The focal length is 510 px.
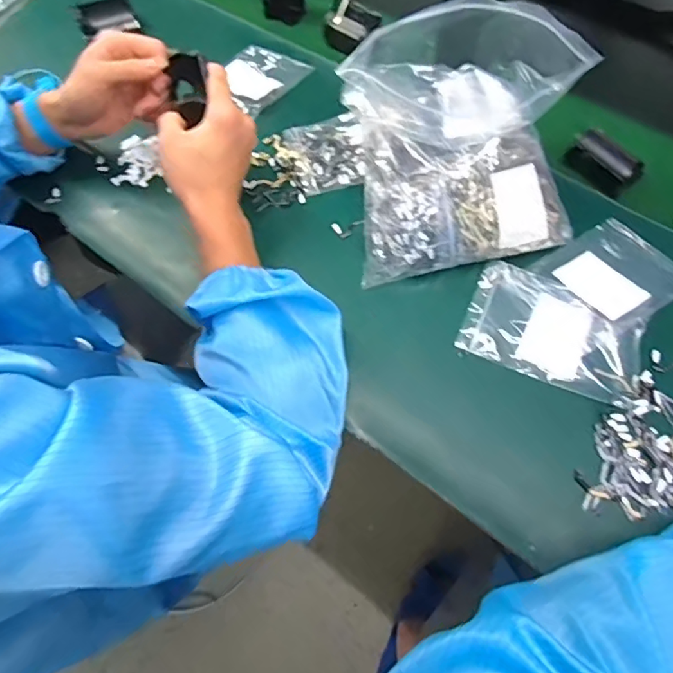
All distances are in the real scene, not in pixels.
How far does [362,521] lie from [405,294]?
0.76 meters

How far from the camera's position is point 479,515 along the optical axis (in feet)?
1.30

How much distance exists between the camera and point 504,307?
454 mm

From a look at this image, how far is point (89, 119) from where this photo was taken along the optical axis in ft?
1.67

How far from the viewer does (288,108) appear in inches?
24.24

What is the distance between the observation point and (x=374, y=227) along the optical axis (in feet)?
1.56

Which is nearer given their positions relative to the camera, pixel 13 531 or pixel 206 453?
pixel 13 531

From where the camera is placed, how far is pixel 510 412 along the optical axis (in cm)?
42.8

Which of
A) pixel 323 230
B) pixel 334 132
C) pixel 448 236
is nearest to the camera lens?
pixel 448 236

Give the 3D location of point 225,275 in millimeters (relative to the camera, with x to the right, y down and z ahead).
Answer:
(-89, -49, 411)

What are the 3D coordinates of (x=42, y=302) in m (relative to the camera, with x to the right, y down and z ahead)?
(-0.229, -0.027, 0.406)

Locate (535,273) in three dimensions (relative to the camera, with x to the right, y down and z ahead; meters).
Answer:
(0.185, -0.058, 0.466)

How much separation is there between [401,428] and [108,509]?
0.770 ft

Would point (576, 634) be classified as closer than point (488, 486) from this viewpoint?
Yes

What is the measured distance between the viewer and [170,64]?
477 mm

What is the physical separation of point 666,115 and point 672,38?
93 mm

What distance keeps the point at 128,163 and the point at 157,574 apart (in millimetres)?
446

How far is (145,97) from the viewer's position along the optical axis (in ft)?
1.65

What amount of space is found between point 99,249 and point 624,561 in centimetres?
51.2

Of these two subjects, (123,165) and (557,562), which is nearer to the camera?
(557,562)

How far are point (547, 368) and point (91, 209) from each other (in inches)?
18.73

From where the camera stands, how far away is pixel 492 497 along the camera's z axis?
0.40 metres

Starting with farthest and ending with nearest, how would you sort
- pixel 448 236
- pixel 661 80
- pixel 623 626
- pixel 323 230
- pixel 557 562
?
pixel 661 80, pixel 323 230, pixel 448 236, pixel 557 562, pixel 623 626
